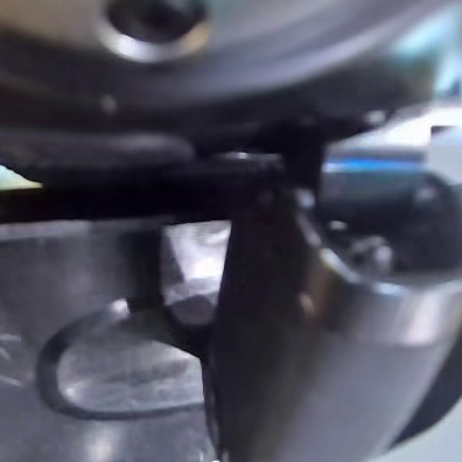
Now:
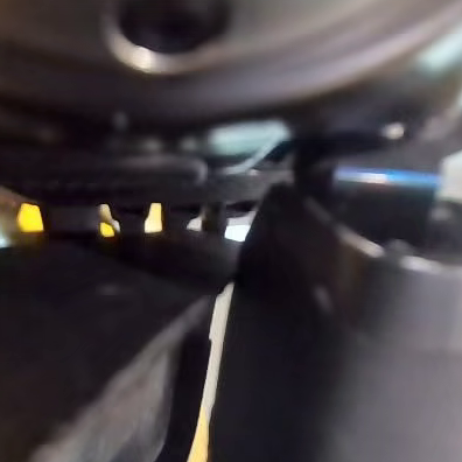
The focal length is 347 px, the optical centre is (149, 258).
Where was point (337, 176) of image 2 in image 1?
moved
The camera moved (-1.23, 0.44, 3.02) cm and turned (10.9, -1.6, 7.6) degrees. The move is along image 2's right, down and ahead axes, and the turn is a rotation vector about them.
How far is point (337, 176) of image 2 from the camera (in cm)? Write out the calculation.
Same point in image 1: it moved, so can't triangulate
Estimated depth ≈ 5.7 cm
